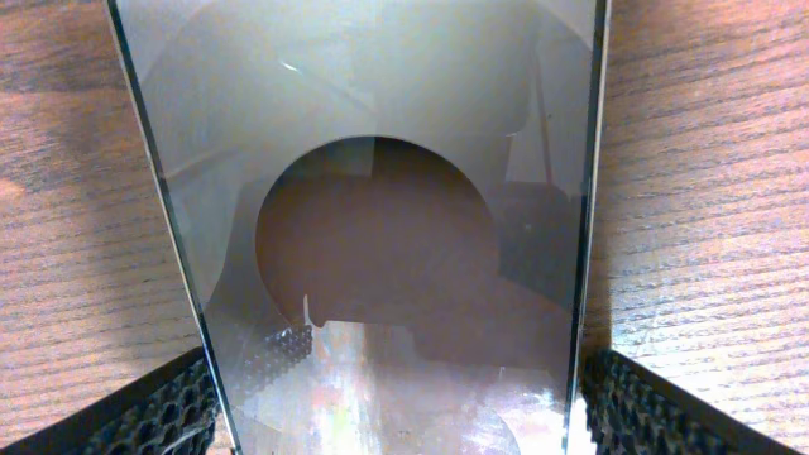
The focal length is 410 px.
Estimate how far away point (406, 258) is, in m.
0.087
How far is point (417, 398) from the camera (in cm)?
10.0
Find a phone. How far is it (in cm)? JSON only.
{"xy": [372, 127], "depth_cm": 7.8}
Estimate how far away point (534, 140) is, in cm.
7.9
